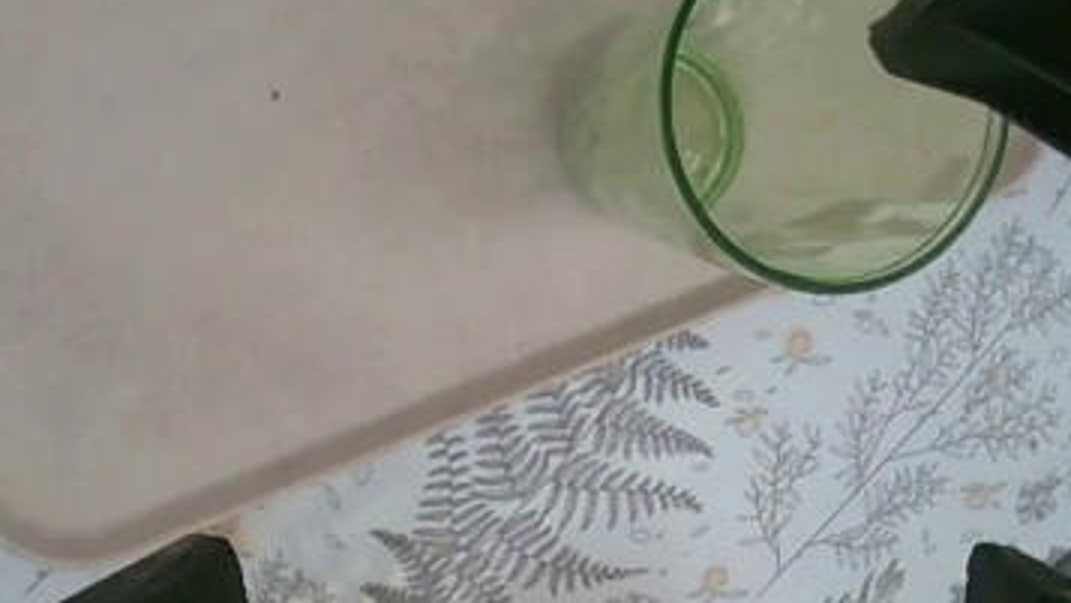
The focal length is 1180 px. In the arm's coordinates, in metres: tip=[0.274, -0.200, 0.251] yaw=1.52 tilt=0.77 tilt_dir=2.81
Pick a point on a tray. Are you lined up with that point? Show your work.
Tray: pixel (244, 88)
Where the gripper would land if lowered vertically: (420, 376)
Offset right in the image ≈ -0.051 m
Offset up in the image ≈ 0.089 m
Image right, in the arm's axes = (cos(yaw), sin(yaw)) = (cos(1.52), sin(1.52)) = (0.051, 0.999)
Image up, in the arm's axes = (-sin(yaw), cos(yaw)) = (-0.999, 0.051)
Move = offset right * image right + offset up * image up = -0.051 * (0.051, 0.999) + 0.089 * (-0.999, 0.051) = (-0.092, -0.046) m
Goal = tip + move = (0.274, -0.200) + (-0.092, -0.046) = (0.182, -0.246) m
Length of the move = sqrt((-0.092)^2 + (-0.046)^2) = 0.103 m
Lined up (within 0.02 m)? 0.103 >= 0.02, so no
